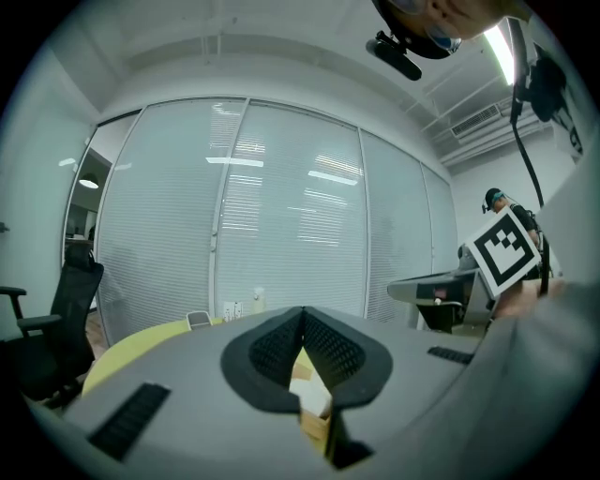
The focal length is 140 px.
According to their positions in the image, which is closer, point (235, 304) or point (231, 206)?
point (235, 304)

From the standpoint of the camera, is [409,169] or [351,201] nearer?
[351,201]

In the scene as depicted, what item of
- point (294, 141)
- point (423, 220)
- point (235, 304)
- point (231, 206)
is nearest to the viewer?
point (235, 304)

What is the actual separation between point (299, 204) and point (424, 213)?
1.312m

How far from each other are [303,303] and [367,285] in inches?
17.99

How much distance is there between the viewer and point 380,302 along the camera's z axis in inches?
35.81

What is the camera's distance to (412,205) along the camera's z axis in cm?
109.3

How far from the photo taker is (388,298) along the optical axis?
936 millimetres

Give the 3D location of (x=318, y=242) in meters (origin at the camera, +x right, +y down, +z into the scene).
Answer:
(0.092, 0.021, 0.783)

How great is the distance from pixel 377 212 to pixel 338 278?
21.93 inches

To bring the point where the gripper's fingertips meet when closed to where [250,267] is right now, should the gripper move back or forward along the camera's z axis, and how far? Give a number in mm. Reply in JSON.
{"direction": "forward", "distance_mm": 550}

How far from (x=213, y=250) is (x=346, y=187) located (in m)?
0.853

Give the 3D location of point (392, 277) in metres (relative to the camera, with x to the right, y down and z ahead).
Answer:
(0.697, 0.297, 0.956)

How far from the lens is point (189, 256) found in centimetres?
55.7

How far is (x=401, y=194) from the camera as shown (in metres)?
1.052

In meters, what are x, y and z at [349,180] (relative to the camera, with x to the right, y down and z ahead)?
(0.320, -0.393, 0.883)

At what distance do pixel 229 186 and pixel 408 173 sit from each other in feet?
5.048

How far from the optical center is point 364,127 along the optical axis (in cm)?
97.3

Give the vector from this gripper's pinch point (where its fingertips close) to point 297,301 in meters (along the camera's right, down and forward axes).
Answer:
(-0.030, 0.288, 0.615)

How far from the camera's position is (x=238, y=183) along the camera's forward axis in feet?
2.175

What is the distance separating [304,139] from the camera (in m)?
0.799

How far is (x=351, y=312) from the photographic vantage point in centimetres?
83.2

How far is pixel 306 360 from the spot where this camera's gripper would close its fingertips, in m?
0.425

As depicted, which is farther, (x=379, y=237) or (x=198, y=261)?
(x=379, y=237)

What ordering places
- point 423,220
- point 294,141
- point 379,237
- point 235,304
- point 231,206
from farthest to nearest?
point 423,220 > point 379,237 > point 294,141 > point 231,206 > point 235,304

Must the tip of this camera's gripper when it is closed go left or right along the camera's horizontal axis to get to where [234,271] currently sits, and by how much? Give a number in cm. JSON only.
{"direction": "left", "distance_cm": 33.2}

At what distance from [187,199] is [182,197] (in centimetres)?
2.9
